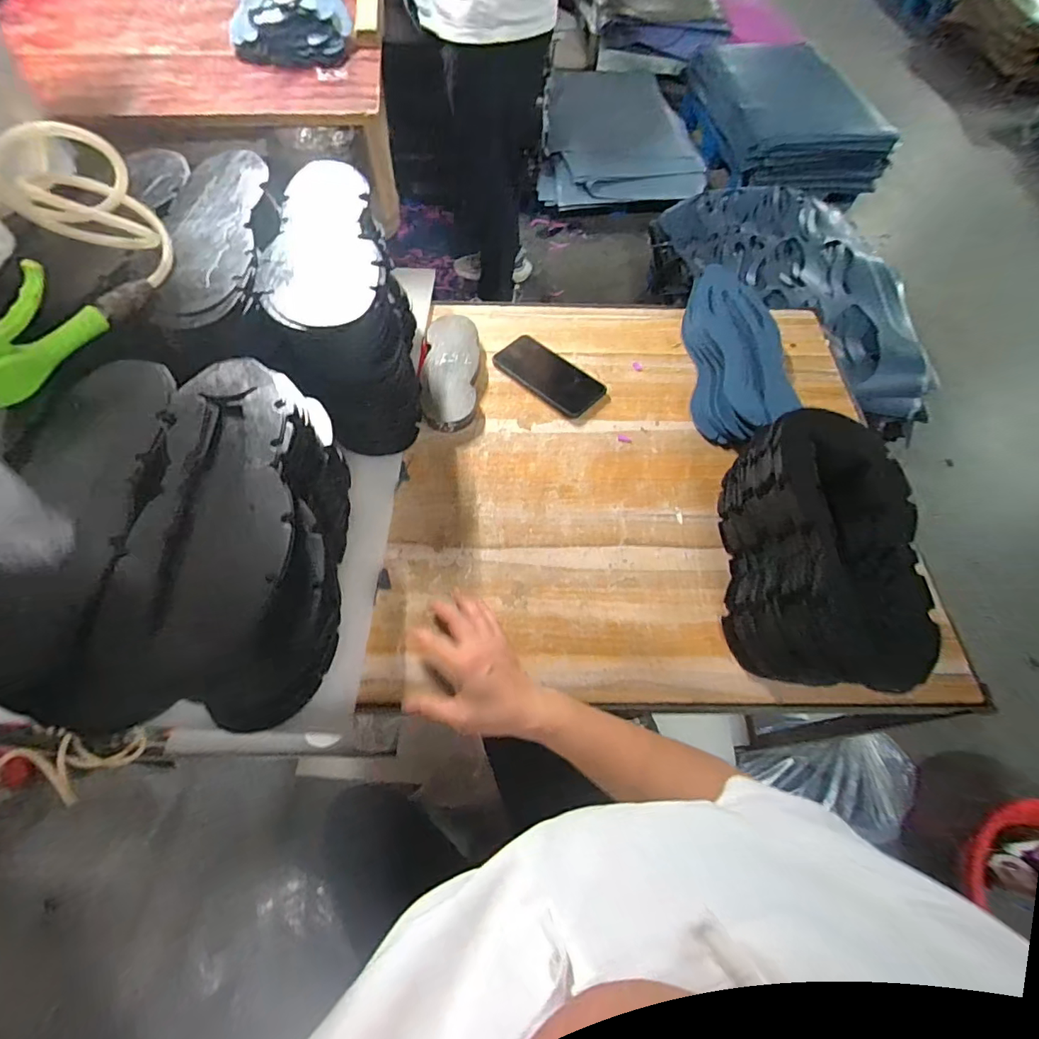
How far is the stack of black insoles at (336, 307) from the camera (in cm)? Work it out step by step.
Opposite edges: (299, 169), (399, 454)
Actual span across the view ≈ 36.6 cm
Span in the image = √((399 − 299)² + (454 − 169)²) = 302 px
Focal length ≈ 490 px
Distance = focal length × actual span ÷ span in the image = 490 × 36.6 ÷ 302 = 59.4 cm
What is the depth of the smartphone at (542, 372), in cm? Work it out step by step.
Opposite edges: (507, 345), (593, 408)
Actual span across the view ≈ 15.4 cm
Span in the image = √((593 − 507)² + (408 − 345)²) = 107 px
Distance = focal length × actual span ÷ span in the image = 490 × 15.4 ÷ 107 = 70.5 cm
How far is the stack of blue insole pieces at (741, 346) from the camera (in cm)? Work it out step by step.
Opposite edges: (704, 270), (754, 435)
Actual span across the view ≈ 24.2 cm
Span in the image = √((754 − 704)² + (435 − 270)²) = 172 px
Distance = focal length × actual span ÷ span in the image = 490 × 24.2 ÷ 172 = 68.9 cm
